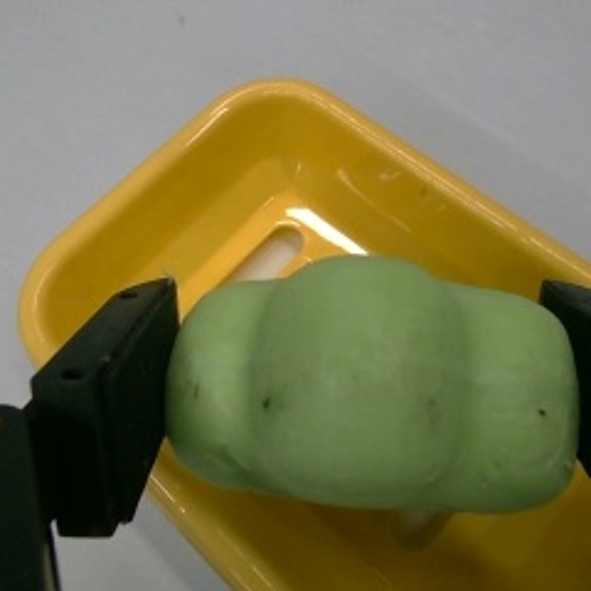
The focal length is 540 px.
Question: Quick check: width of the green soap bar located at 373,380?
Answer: 3.3 cm

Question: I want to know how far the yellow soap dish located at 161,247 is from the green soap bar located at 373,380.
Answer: 9.2 cm

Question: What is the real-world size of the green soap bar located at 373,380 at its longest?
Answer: 6.1 cm

